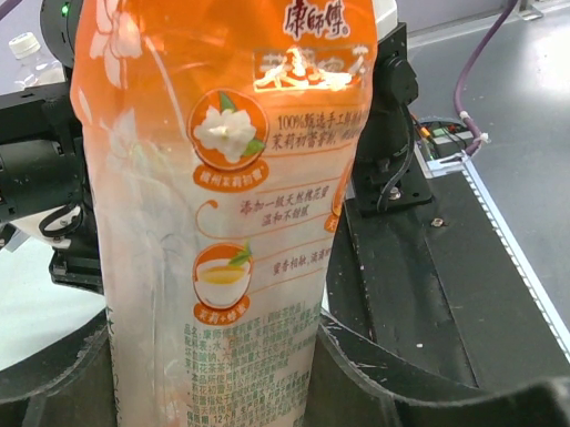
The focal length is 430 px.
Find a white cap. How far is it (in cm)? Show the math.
Location: (23, 46)
Endpoints: (12, 51), (36, 39)
Span in the image = sqrt((36 - 12)**2 + (51 - 39)**2) = 27 px
Physical span ~ 3.0 cm
Distance from the camera = focal length * physical span / span in the image = 430 * 3.0 / 27 = 47.8 cm
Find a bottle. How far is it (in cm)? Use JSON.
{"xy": [41, 69], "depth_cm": 49.2}
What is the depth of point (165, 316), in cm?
8.9
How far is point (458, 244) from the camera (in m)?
0.377
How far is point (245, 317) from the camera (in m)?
0.089
